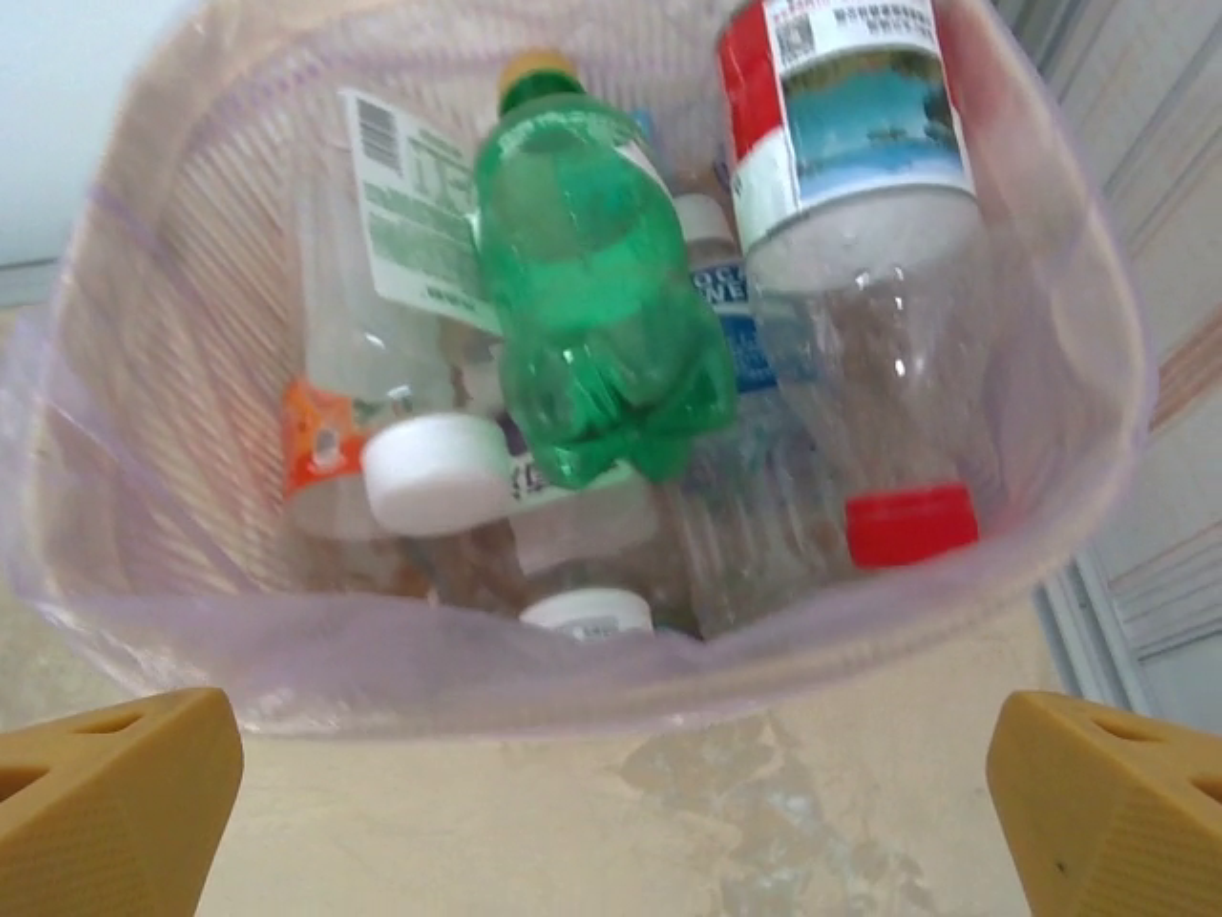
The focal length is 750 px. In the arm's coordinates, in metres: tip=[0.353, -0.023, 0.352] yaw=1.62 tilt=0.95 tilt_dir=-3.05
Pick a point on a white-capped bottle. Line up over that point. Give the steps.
White-capped bottle: pixel (432, 472)
Going straight down, the gripper lands at: (659, 819)
Error right in the picture ≈ -0.054 m
Error up in the picture ≈ 0.075 m
Picture right, in the arm's axes = (cos(yaw), sin(yaw)) = (cos(1.62), sin(1.62)) = (-0.049, 0.999)
Picture up, in the arm's axes = (-sin(yaw), cos(yaw)) = (-0.999, -0.049)
Move = error right · picture right + error up · picture up = -0.054 · (-0.049, 0.999) + 0.075 · (-0.999, -0.049) = (-0.072, -0.058) m
New position = tip + move = (0.353, -0.023) + (-0.072, -0.058) = (0.281, -0.081) m
Length of the move = √((-0.072)² + (-0.058)²) = 0.092 m
Lined up before the move (within 0.02 m)? 0.092 ≥ 0.02, so no
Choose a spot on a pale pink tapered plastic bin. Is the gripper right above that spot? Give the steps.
Pale pink tapered plastic bin: pixel (172, 344)
Going straight down, the gripper lands at: (659, 819)
Error right in the picture ≈ -0.142 m
Error up in the picture ≈ 0.123 m
Picture right, in the arm's axes = (cos(yaw), sin(yaw)) = (cos(1.62), sin(1.62)) = (-0.049, 0.999)
Picture up, in the arm's axes = (-sin(yaw), cos(yaw)) = (-0.999, -0.049)
Move = error right · picture right + error up · picture up = -0.142 · (-0.049, 0.999) + 0.123 · (-0.999, -0.049) = (-0.116, -0.148) m
New position = tip + move = (0.353, -0.023) + (-0.116, -0.148) = (0.237, -0.171) m
Length of the move = √((-0.116)² + (-0.148)²) = 0.188 m
Lined up (within 0.02 m)? 0.188 ≥ 0.02, so no
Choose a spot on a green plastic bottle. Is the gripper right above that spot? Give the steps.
Green plastic bottle: pixel (592, 325)
Going straight down, the gripper lands at: (659, 819)
Error right in the picture ≈ -0.009 m
Error up in the picture ≈ 0.104 m
Picture right, in the arm's axes = (cos(yaw), sin(yaw)) = (cos(1.62), sin(1.62)) = (-0.049, 0.999)
Picture up, in the arm's axes = (-sin(yaw), cos(yaw)) = (-0.999, -0.049)
Move = error right · picture right + error up · picture up = -0.009 · (-0.049, 0.999) + 0.104 · (-0.999, -0.049) = (-0.103, -0.014) m
New position = tip + move = (0.353, -0.023) + (-0.103, -0.014) = (0.250, -0.037) m
Length of the move = √((-0.103)² + (-0.014)²) = 0.104 m
Lined up (within 0.02 m)? 0.104 ≥ 0.02, so no
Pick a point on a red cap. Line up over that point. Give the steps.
Red cap: pixel (913, 526)
Going straight down, the gripper lands at: (659, 819)
Error right in the picture ≈ 0.067 m
Error up in the picture ≈ 0.056 m
Picture right, in the arm's axes = (cos(yaw), sin(yaw)) = (cos(1.62), sin(1.62)) = (-0.049, 0.999)
Picture up, in the arm's axes = (-sin(yaw), cos(yaw)) = (-0.999, -0.049)
Move = error right · picture right + error up · picture up = 0.067 · (-0.049, 0.999) + 0.056 · (-0.999, -0.049) = (-0.059, 0.064) m
New position = tip + move = (0.353, -0.023) + (-0.059, 0.064) = (0.294, 0.041) m
Length of the move = √((-0.059)² + 0.064²) = 0.087 m
Lined up before the move (within 0.02 m)? 0.087 ≥ 0.02, so no
